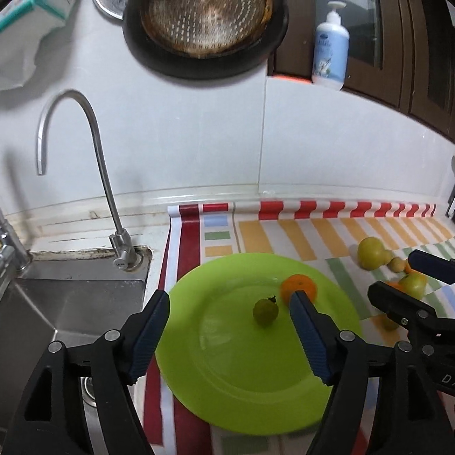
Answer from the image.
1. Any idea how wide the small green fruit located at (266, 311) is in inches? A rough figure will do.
1
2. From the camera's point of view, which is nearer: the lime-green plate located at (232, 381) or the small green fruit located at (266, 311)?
lime-green plate
